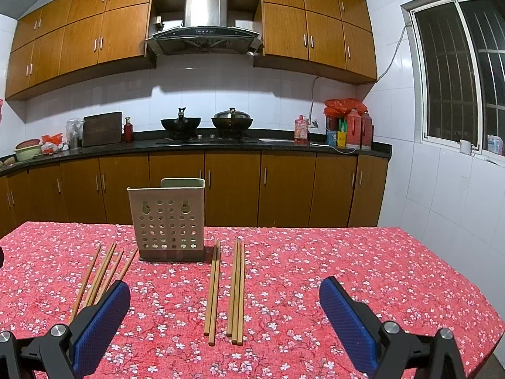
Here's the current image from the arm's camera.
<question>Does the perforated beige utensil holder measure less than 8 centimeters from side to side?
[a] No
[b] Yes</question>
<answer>[a] No</answer>
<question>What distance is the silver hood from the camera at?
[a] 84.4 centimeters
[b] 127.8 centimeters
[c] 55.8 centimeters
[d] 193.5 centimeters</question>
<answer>[b] 127.8 centimeters</answer>
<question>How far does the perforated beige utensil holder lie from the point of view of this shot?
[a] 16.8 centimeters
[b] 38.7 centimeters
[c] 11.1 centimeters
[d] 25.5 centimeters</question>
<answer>[b] 38.7 centimeters</answer>
